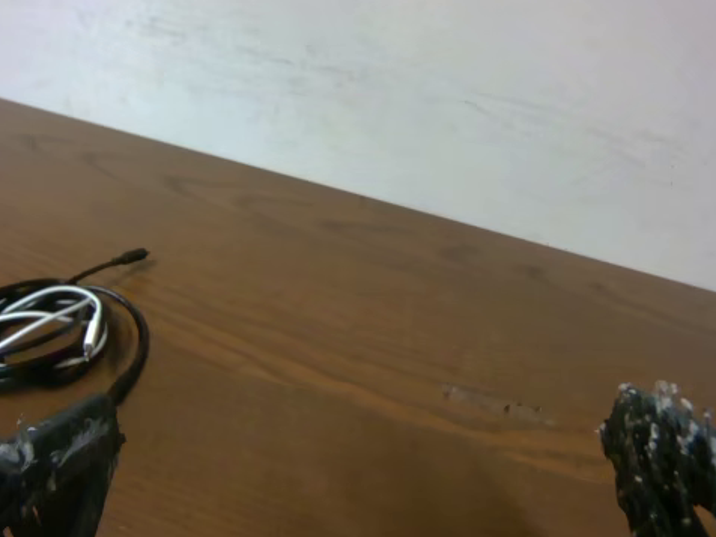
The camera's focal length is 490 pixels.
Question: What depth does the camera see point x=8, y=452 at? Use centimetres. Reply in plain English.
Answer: From the lens, point x=8, y=452 is about 7.0 cm away.

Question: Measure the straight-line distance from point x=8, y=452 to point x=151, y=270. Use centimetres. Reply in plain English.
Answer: distance from point x=8, y=452 to point x=151, y=270 is roughly 36.6 cm

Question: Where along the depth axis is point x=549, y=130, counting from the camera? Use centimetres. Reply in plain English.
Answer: Point x=549, y=130 has a depth from the camera of 54.4 cm.

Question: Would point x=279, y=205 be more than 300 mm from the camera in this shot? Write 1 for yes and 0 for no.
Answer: 1

